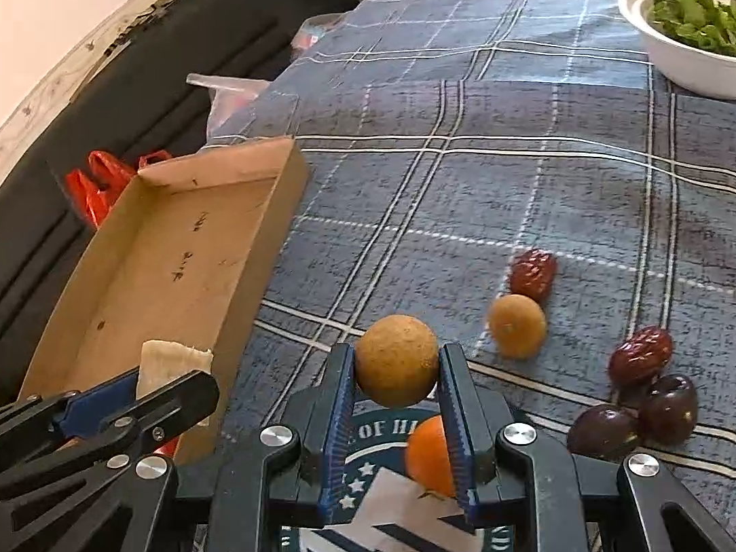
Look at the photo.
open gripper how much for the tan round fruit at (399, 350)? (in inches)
0.9 in.
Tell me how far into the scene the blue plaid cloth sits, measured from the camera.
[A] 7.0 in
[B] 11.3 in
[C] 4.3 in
[B] 11.3 in
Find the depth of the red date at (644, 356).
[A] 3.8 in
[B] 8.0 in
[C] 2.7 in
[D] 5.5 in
[D] 5.5 in
